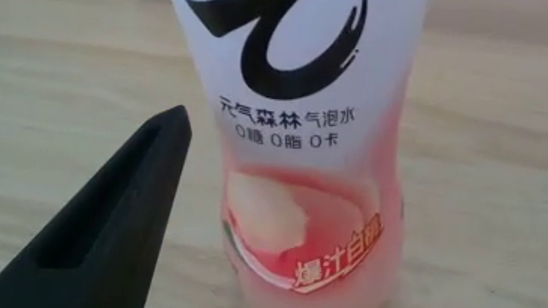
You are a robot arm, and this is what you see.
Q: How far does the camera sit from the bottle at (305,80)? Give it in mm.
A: roughly 103mm
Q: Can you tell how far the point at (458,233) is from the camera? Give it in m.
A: roughly 0.218m
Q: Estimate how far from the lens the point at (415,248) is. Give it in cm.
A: roughly 21.5cm
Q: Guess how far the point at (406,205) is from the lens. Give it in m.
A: roughly 0.235m
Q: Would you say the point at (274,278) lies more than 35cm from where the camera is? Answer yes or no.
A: no
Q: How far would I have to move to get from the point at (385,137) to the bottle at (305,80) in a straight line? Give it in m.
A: roughly 0.034m
